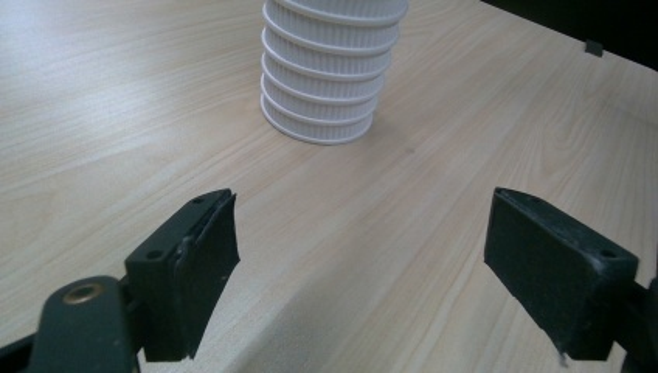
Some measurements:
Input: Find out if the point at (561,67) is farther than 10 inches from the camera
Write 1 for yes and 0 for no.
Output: 1
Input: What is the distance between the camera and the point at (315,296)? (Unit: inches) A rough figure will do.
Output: 6 inches.
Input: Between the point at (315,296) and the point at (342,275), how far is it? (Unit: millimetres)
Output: 16 millimetres.
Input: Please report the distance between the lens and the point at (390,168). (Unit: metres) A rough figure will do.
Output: 0.21 metres.
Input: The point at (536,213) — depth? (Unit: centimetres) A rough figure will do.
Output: 8 centimetres.
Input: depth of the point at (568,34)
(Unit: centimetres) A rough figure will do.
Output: 49 centimetres.
